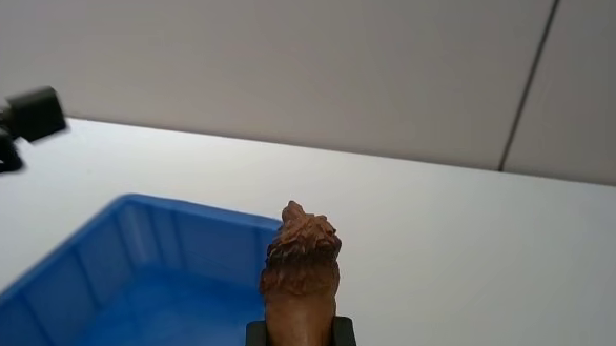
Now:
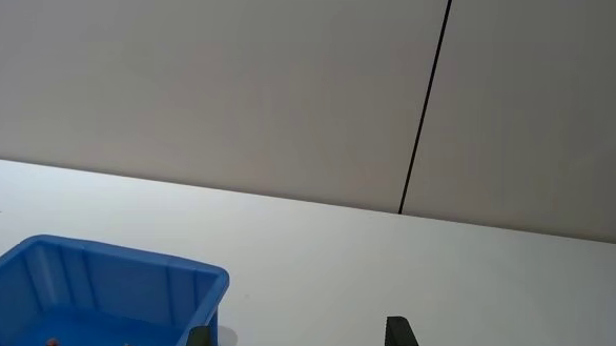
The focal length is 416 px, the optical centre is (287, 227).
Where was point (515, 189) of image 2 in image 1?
out of view
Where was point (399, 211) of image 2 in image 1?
[500, 168]
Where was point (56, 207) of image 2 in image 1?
[140, 167]
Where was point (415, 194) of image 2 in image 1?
[521, 147]
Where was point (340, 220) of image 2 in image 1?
[431, 177]
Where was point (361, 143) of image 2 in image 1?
[458, 90]
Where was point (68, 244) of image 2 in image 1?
[157, 204]
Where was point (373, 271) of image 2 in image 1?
[473, 234]
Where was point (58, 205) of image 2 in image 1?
[142, 165]
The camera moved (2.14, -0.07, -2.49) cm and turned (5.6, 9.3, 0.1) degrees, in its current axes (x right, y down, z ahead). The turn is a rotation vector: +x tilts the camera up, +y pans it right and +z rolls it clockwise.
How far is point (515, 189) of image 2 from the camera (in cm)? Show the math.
Match in image 1: out of view, so can't triangulate
Estimated depth: about 54.8 cm
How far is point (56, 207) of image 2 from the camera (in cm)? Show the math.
Match in image 1: (140, 167)
Lens distortion: small
Corrected for the turn = (140, 167) rotated by (-5.6, -9.3, -0.1) degrees = (60, 206)
Shift in x = 60 - 56 = 4 px, too small to triangulate
Estimated depth: about 53.0 cm
